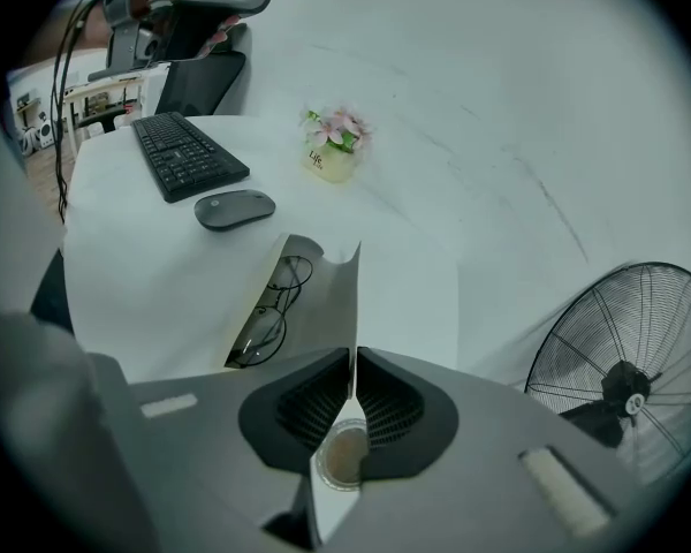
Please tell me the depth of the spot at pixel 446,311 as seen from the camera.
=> 0.293 m.
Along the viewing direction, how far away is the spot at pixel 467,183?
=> 0.333 m.
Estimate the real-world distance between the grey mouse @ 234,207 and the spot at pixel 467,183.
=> 0.477 m.
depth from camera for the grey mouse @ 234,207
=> 0.189 m.
